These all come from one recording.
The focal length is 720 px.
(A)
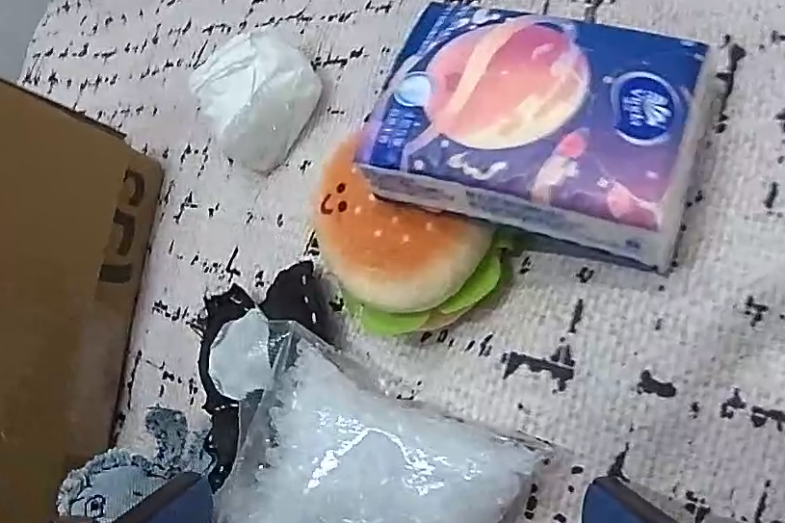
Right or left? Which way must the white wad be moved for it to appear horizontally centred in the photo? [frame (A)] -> Right
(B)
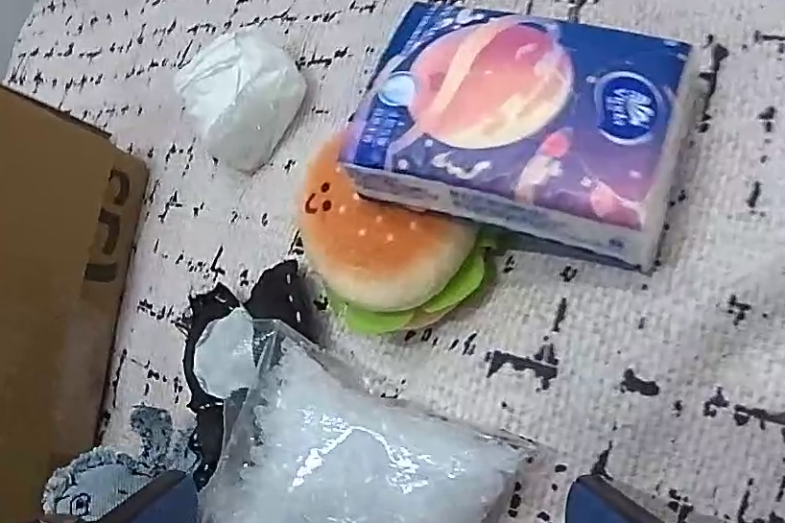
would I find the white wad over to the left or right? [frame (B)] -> Left
